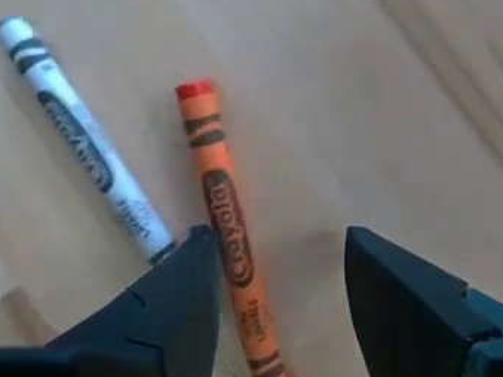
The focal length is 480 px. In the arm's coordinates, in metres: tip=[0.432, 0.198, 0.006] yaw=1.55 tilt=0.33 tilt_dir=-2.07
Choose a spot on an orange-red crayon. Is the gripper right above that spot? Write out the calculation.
Orange-red crayon: pixel (199, 106)
Going straight down, the gripper lands at: (297, 233)
Error right in the image ≈ -0.023 m
Error up in the image ≈ 0.032 m
Image right, in the arm's axes = (cos(yaw), sin(yaw)) = (cos(1.55), sin(1.55)) = (0.021, 1.000)
Image up, in the arm's axes = (-sin(yaw), cos(yaw)) = (-1.000, 0.021)
Move = error right × image right + error up × image up = -0.023 × (0.021, 1.000) + 0.032 × (-1.000, 0.021) = (-0.032, -0.022) m
Target = tip + move = (0.432, 0.198) + (-0.032, -0.022) = (0.400, 0.176) m
Distance to move = √((-0.032)² + (-0.022)²) = 0.039 m
Lined up (within 0.02 m)? 0.039 ≥ 0.02, so no
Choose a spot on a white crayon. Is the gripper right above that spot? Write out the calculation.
White crayon: pixel (64, 106)
Going straight down, the gripper lands at: (297, 233)
Error right in the image ≈ -0.058 m
Error up in the image ≈ 0.030 m
Image right, in the arm's axes = (cos(yaw), sin(yaw)) = (cos(1.55), sin(1.55)) = (0.021, 1.000)
Image up, in the arm's axes = (-sin(yaw), cos(yaw)) = (-1.000, 0.021)
Move = error right × image right + error up × image up = -0.058 × (0.021, 1.000) + 0.030 × (-1.000, 0.021) = (-0.031, -0.057) m
Target = tip + move = (0.432, 0.198) + (-0.031, -0.057) = (0.401, 0.141) m
Distance to move = √((-0.031)² + (-0.057)²) = 0.065 m
Lined up (within 0.02 m)? 0.065 ≥ 0.02, so no
